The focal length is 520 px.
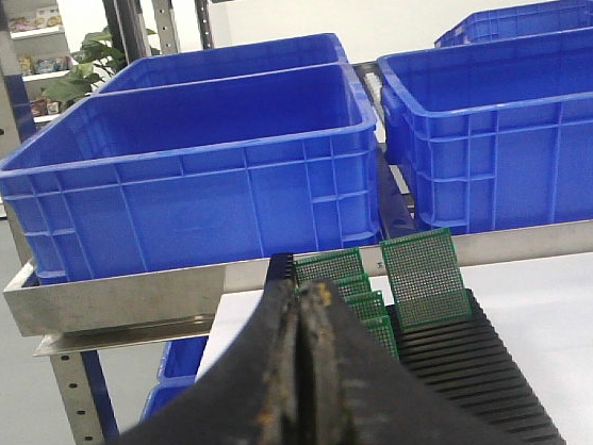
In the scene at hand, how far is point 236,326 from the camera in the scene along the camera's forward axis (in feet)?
1.787

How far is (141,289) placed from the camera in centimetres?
61.9

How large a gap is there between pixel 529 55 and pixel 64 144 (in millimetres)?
696

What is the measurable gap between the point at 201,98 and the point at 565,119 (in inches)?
20.80

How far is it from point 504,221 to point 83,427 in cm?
70.2

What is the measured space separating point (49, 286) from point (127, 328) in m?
0.105

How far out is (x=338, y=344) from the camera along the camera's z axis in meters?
0.091

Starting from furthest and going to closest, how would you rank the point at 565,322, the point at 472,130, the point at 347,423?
the point at 472,130
the point at 565,322
the point at 347,423

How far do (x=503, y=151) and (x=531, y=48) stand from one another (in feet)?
1.119

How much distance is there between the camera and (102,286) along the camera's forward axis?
61.7cm

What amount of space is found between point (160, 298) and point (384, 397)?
0.583 meters

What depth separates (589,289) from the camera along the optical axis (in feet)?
1.698

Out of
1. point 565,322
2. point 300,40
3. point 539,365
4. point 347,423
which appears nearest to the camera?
point 347,423

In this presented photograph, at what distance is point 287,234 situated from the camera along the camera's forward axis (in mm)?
600

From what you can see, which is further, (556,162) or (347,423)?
(556,162)

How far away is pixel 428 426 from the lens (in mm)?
64

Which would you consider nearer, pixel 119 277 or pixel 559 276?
pixel 559 276

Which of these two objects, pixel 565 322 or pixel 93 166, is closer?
pixel 565 322

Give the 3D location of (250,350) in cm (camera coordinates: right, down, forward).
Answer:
(-0.8, 2.2, 8.9)

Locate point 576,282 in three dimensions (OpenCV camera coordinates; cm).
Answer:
(28.1, 6.0, 53.1)

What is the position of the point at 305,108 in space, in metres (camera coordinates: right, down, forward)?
(0.014, -0.185, 0.837)

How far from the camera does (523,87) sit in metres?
0.820

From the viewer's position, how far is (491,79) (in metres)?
0.815
